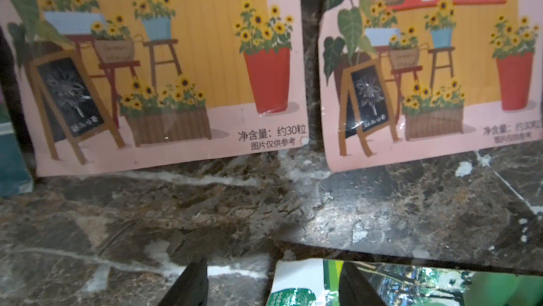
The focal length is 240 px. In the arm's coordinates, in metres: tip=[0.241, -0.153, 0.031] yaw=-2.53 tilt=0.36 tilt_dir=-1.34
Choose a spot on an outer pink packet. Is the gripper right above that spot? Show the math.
Outer pink packet: pixel (436, 1)
Where the gripper would land: (263, 244)
Error right in the image ≈ 0.075 m
Error up in the image ≈ 0.104 m
Image right, in the arm's axes = (cos(yaw), sin(yaw)) = (cos(-2.53), sin(-2.53)) = (-0.819, -0.574)
Image up, in the arm's axes = (-sin(yaw), cos(yaw)) = (0.574, -0.819)
Move = error right · image right + error up · image up = 0.075 · (-0.819, -0.574) + 0.104 · (0.574, -0.819) = (-0.002, -0.128) m
Target = tip + move = (0.241, -0.153) + (-0.002, -0.128) = (0.239, -0.281) m
Distance to move = √((-0.002)² + (-0.128)²) = 0.128 m
Lined up (within 0.02 m)? 0.128 ≥ 0.02, so no
